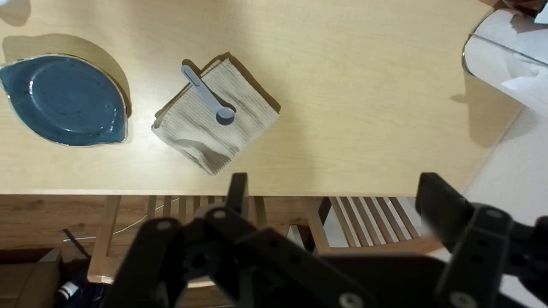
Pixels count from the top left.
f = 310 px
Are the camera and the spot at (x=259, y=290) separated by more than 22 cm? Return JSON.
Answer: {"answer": false}
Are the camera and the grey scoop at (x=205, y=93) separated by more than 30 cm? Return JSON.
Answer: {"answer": true}
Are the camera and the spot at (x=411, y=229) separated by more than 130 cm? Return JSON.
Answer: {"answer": false}
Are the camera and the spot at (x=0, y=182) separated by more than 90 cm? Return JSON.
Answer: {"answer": false}
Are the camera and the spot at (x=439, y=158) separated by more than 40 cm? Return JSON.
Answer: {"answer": true}
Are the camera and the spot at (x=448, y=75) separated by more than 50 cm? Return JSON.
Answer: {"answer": true}
